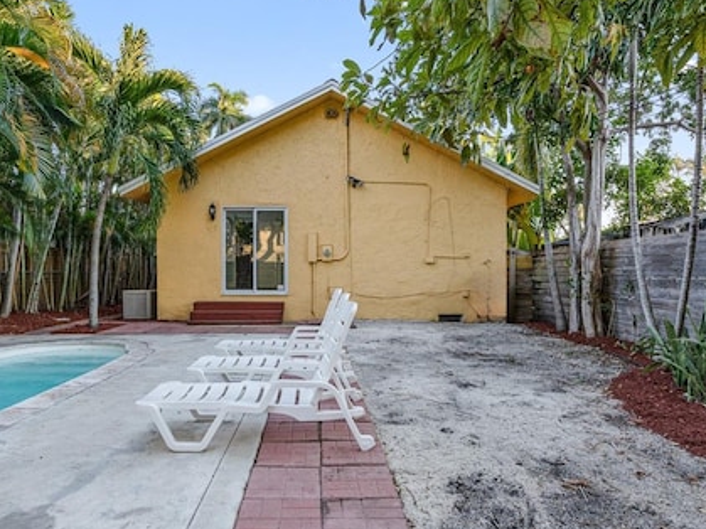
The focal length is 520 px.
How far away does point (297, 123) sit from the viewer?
38.7 feet

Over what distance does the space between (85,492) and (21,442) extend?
1.13m

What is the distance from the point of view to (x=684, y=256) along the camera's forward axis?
6.25 meters

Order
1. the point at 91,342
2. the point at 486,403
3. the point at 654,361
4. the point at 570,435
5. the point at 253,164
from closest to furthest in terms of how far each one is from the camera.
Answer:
the point at 570,435 < the point at 486,403 < the point at 654,361 < the point at 91,342 < the point at 253,164

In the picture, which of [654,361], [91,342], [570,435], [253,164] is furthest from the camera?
[253,164]

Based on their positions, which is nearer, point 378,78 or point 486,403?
point 378,78

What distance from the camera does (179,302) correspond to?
1142cm

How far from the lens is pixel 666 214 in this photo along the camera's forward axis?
50.5 ft

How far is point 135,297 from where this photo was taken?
39.3ft

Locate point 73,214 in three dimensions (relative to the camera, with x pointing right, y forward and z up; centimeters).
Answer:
(-737, 1326, 131)

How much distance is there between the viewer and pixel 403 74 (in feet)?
11.1

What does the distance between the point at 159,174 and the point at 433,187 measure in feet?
19.4

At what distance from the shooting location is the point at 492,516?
256cm

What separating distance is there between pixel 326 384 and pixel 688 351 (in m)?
3.73

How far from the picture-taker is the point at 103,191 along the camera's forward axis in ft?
31.9

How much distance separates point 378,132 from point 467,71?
9.74 meters

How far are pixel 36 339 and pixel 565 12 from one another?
29.5ft

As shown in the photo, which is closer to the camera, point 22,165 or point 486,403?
point 486,403

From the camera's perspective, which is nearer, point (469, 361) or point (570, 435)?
point (570, 435)

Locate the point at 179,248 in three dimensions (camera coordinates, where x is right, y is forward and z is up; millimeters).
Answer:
(-3895, 11390, 355)

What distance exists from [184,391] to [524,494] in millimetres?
2289

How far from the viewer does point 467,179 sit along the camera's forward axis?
11946mm

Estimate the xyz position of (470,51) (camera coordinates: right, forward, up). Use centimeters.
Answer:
(42, 193, 77)
